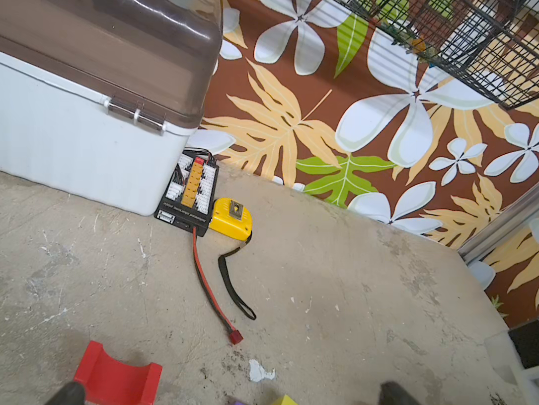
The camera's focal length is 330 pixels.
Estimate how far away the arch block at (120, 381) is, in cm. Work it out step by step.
Physical size ≈ 6.0 cm
Endpoints: (79, 367), (156, 394)
Apparent size = √((156 - 79)² + (394 - 367)²) = 82 px
Depth = focal length × physical size / apparent size = 330 × 6.0 / 82 = 24.1 cm
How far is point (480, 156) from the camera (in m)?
0.63
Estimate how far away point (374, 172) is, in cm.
64.3
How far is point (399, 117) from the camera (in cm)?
57.3
